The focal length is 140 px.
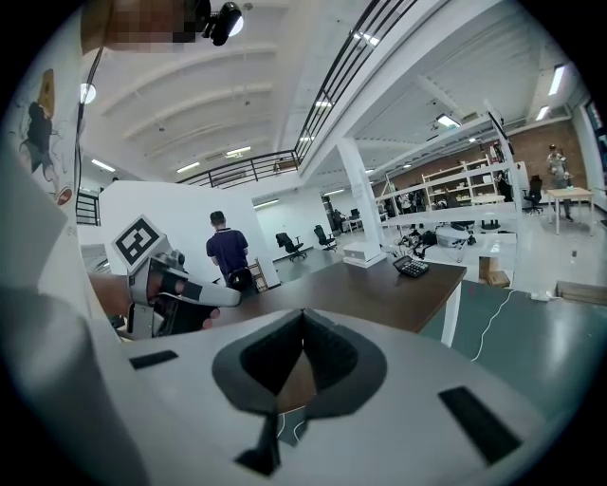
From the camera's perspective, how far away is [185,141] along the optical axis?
4.208 metres

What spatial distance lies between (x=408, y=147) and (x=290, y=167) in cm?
401.0

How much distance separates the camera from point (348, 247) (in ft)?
3.517

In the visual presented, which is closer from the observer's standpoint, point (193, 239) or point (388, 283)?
point (388, 283)

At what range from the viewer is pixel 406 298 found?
447 millimetres

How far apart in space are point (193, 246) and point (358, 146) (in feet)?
13.652

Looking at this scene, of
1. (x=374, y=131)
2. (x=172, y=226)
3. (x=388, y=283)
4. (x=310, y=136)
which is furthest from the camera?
(x=310, y=136)

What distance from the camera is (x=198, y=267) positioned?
2370 mm

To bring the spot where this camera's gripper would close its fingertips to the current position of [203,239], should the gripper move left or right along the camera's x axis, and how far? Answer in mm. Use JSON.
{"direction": "left", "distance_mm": 1913}

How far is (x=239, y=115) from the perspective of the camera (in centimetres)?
421.1

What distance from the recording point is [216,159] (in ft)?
19.251

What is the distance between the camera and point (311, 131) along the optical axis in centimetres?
342.7

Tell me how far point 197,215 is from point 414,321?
10.593ft

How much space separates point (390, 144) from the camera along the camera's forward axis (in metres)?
3.241

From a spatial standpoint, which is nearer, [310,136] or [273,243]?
[310,136]

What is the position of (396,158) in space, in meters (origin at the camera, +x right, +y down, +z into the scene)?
(1.286, -1.098, 1.599)

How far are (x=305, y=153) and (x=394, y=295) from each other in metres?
4.613

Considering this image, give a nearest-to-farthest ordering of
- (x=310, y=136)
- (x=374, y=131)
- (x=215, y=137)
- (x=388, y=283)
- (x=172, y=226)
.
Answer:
(x=388, y=283), (x=172, y=226), (x=374, y=131), (x=310, y=136), (x=215, y=137)

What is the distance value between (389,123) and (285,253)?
5152mm

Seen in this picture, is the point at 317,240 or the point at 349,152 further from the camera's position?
the point at 317,240

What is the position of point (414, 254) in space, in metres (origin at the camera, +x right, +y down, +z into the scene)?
(1.584, 0.222, 1.714)

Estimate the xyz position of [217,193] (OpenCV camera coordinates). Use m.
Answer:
(-1.708, -0.923, 2.549)

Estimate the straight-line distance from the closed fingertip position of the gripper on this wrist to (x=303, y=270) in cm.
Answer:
377.6

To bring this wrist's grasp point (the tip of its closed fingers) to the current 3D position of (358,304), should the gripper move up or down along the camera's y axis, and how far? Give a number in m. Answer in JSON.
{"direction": "down", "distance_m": 0.213}

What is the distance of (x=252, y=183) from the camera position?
4193 millimetres

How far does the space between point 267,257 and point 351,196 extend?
5369mm

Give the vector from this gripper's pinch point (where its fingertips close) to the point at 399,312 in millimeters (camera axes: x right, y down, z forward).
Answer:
(334, 196, 291)
